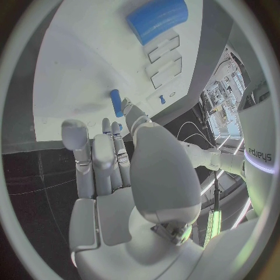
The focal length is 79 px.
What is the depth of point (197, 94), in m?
0.360
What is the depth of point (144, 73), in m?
0.131
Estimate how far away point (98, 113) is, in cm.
16.6
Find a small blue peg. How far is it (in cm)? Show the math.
Location: (116, 103)
Edge pixels: (113, 90), (120, 116)
Size in pixels = sqrt((120 - 113)**2 + (116 - 90)**2) = 27 px
Physical size ~ 4.3 cm
Depth = focal length * physical size / size in pixels = 79 * 4.3 / 27 = 12.6 cm
